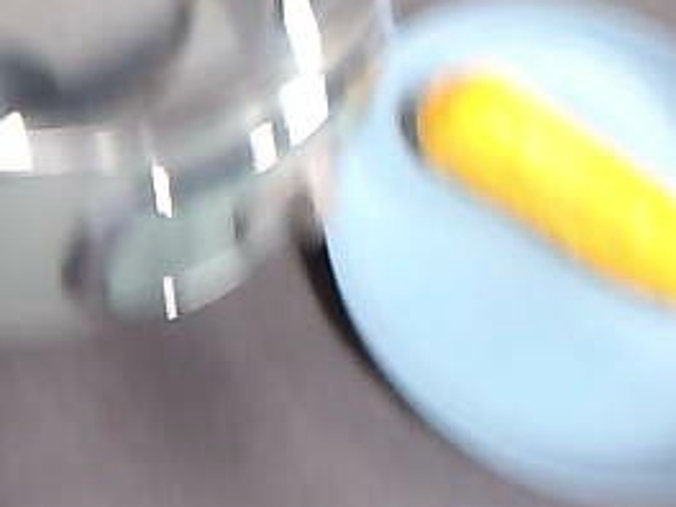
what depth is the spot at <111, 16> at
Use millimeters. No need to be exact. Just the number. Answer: 404
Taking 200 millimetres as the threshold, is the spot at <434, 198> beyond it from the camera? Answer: Yep
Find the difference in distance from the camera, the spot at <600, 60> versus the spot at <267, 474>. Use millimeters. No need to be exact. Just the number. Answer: 88
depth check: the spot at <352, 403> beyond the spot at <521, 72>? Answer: Nope
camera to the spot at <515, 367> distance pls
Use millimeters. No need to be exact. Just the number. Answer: 415
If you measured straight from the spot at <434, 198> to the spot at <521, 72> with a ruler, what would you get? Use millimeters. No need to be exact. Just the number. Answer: 72
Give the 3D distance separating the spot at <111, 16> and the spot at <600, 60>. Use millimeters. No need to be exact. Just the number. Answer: 201
